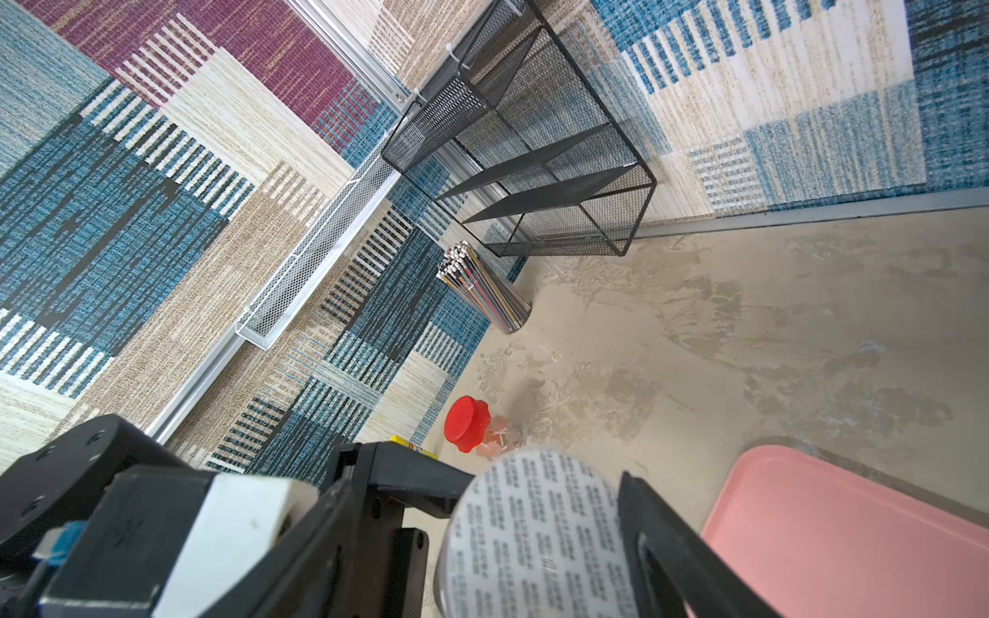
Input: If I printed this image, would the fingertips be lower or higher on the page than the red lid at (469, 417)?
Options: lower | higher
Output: lower
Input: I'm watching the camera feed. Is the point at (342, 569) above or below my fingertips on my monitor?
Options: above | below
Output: below
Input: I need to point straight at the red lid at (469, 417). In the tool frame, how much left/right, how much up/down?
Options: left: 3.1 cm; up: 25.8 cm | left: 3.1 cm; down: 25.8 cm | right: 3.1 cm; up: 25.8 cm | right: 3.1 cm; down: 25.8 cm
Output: left: 3.1 cm; down: 25.8 cm
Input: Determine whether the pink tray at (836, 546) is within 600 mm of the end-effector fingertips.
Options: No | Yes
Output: Yes
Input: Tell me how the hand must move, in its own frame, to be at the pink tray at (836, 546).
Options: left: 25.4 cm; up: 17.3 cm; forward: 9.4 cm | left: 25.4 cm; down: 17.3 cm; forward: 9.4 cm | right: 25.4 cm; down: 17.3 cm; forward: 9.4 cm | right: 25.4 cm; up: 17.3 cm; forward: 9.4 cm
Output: right: 25.4 cm; down: 17.3 cm; forward: 9.4 cm
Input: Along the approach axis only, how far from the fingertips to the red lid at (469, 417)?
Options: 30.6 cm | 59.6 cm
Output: 30.6 cm
